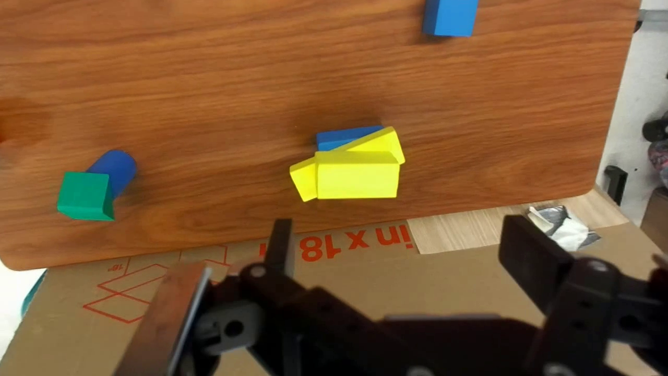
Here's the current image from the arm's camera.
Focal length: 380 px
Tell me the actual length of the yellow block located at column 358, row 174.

That's around 6.0 centimeters.

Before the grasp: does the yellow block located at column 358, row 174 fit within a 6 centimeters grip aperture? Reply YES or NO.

YES.

